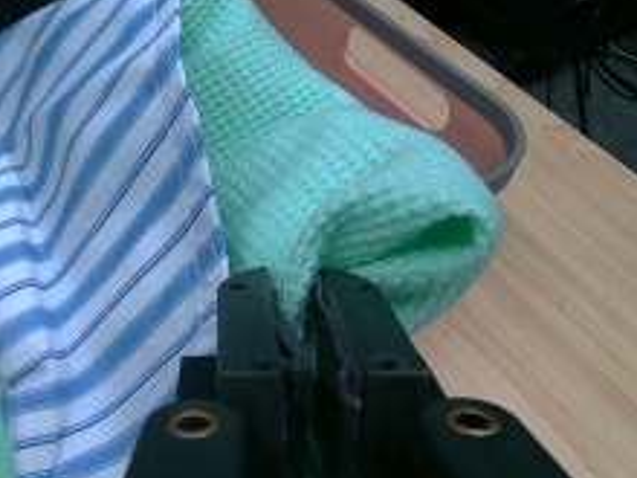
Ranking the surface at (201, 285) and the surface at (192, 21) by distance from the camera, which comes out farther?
The surface at (192, 21).
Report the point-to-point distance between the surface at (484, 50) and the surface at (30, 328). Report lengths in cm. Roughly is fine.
166 centimetres.
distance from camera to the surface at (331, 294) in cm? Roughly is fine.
10 centimetres.
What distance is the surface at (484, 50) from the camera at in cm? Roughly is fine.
165 centimetres.
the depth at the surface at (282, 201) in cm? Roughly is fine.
12 centimetres.
